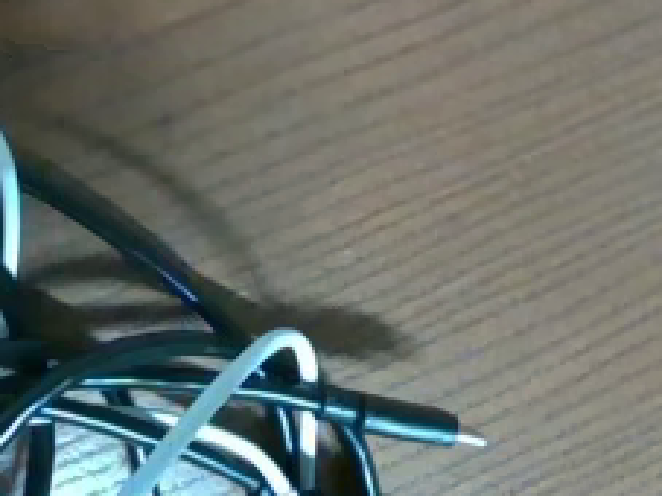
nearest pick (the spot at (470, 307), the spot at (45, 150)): The spot at (45, 150)
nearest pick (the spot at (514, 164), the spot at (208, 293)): The spot at (208, 293)
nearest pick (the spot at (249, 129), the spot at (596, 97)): The spot at (249, 129)
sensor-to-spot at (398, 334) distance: 20 cm
